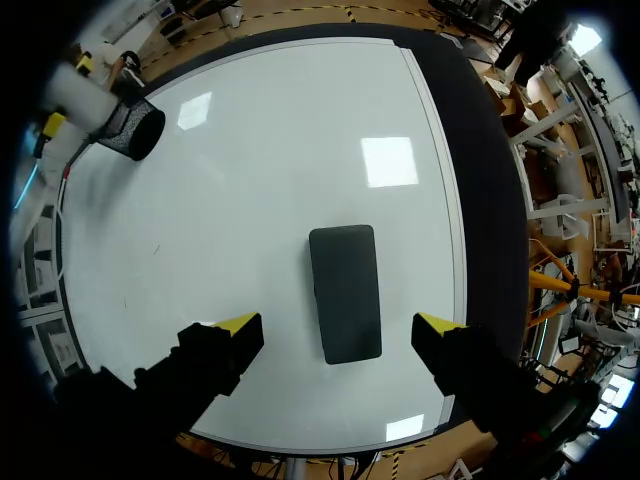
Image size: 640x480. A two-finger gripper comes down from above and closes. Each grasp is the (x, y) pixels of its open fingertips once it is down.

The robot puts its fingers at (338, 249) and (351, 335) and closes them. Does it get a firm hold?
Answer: No

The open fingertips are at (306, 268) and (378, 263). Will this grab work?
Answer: Yes

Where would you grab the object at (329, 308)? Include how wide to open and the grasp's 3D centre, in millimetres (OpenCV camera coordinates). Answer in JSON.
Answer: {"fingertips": [[304, 294], [384, 286]], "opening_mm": 70, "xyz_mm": [10, 43, 177]}

